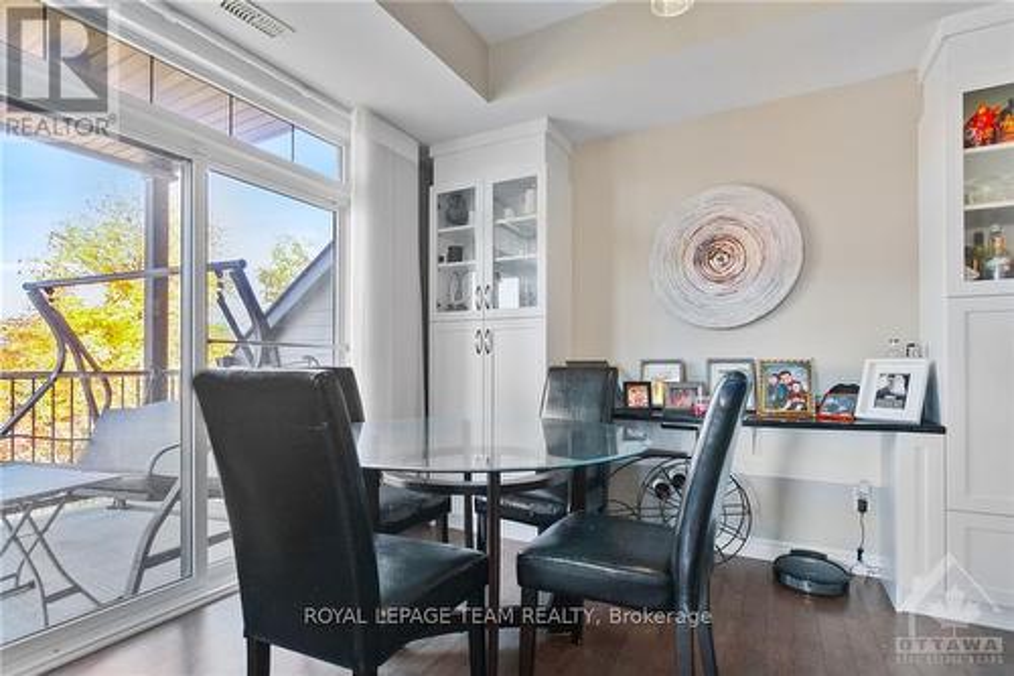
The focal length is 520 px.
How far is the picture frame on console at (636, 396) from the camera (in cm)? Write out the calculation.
Endpoints: (622, 394), (651, 394)
True size ≈ 16.8 cm
Apparent size = 651 - 622 = 29 px
Distance from the camera = focal length × true size / apparent size = 520 × 16.8 / 29 = 301.2 cm
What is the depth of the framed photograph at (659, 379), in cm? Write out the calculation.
Endpoints: (661, 358), (661, 406)
True size ≈ 28.0 cm
Apparent size = 406 - 358 = 48 px
Distance from the camera = focal length × true size / apparent size = 520 × 28.0 / 48 = 303.3 cm
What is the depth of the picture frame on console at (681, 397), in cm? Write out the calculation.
Endpoints: (663, 397), (703, 397)
True size ≈ 22.5 cm
Apparent size = 703 - 663 = 40 px
Distance from the camera = focal length × true size / apparent size = 520 × 22.5 / 40 = 292.5 cm
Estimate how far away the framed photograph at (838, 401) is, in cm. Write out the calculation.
Endpoints: (819, 402), (857, 402)
True size ≈ 18.5 cm
Apparent size = 857 - 819 = 38 px
Distance from the camera = focal length × true size / apparent size = 520 × 18.5 / 38 = 253.2 cm
